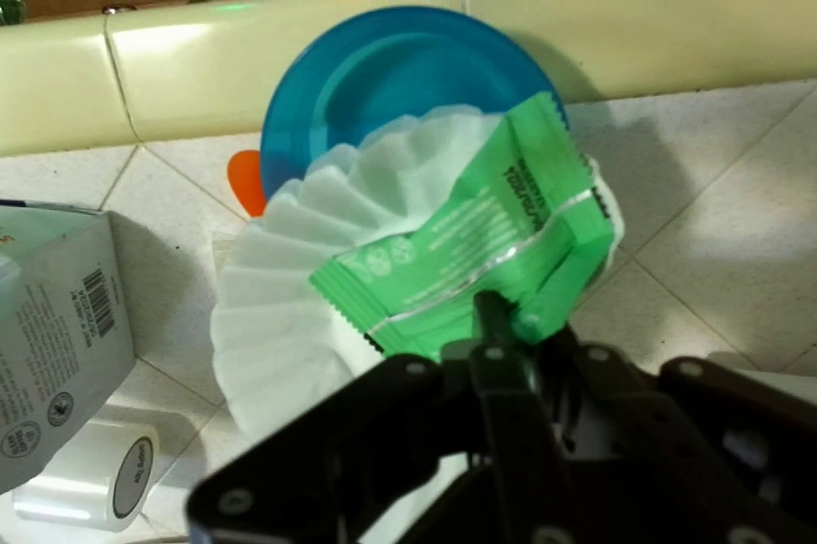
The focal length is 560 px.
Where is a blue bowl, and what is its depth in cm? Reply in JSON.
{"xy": [405, 61], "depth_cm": 22.0}
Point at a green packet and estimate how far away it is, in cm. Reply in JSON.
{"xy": [513, 240], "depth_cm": 15.3}
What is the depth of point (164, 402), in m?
0.323
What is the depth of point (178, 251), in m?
0.283
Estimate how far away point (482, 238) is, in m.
0.158
